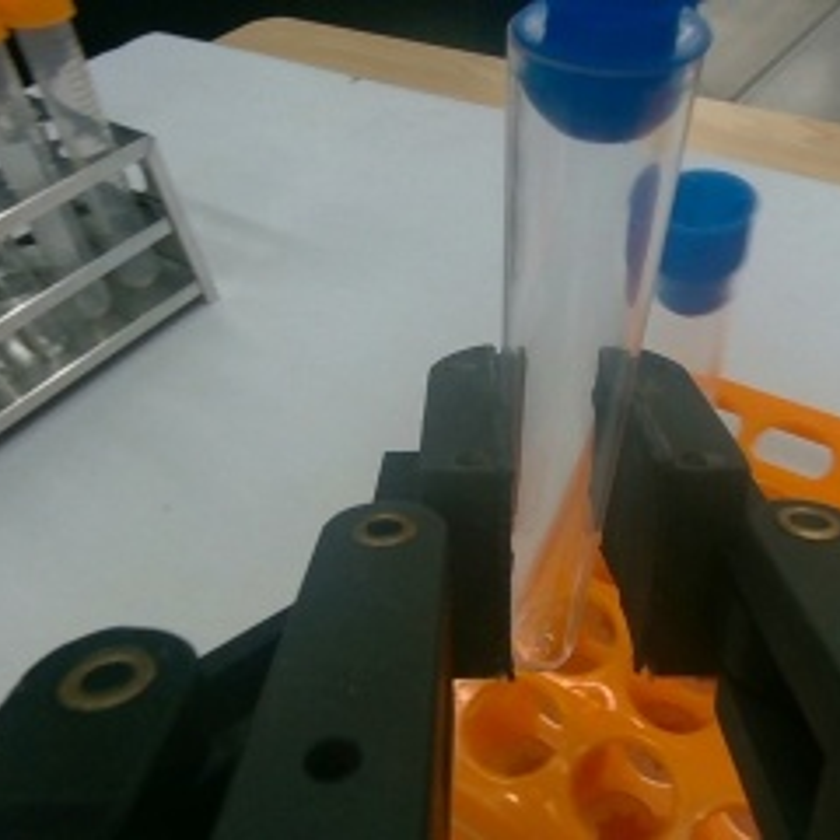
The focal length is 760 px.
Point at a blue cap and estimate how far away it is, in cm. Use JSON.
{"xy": [705, 250], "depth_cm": 11.5}
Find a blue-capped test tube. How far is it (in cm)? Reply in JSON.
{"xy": [603, 54], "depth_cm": 4.6}
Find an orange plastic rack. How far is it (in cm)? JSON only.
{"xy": [593, 757], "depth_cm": 13.7}
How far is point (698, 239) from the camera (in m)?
0.113
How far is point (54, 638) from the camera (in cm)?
21.7
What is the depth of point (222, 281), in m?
0.329
